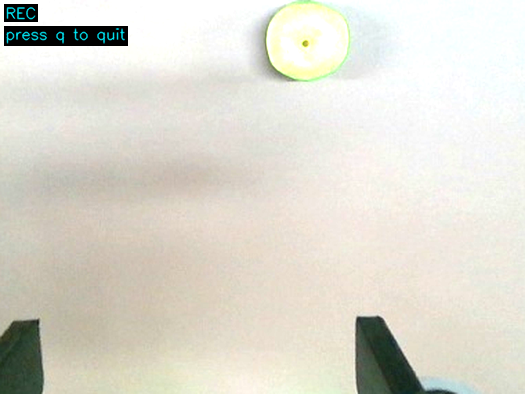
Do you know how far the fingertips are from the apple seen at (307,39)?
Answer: Approx. 14.8in
